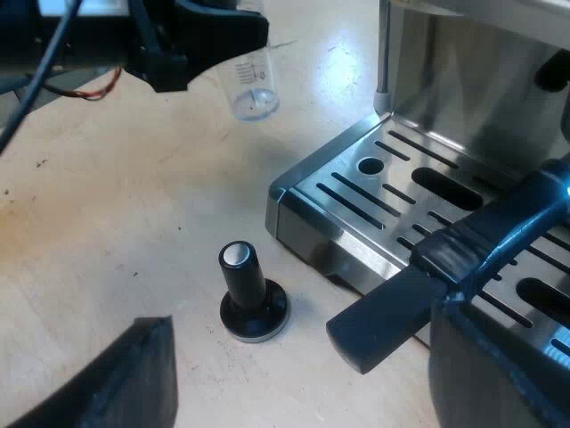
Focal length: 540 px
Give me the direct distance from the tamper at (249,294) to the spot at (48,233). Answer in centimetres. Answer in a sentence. It comes to 23.1 cm.
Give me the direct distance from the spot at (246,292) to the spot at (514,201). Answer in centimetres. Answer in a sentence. It comes to 19.2 cm.
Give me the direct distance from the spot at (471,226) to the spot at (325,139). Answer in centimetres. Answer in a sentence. It comes to 32.0 cm.
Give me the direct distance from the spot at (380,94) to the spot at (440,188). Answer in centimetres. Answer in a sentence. It comes to 8.4 cm.
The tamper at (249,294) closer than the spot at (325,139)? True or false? true
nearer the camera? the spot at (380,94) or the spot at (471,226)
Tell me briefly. The spot at (471,226).
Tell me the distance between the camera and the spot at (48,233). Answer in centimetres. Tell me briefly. Estimated at 49.4 cm.
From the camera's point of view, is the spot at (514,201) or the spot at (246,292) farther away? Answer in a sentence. My answer is the spot at (246,292).
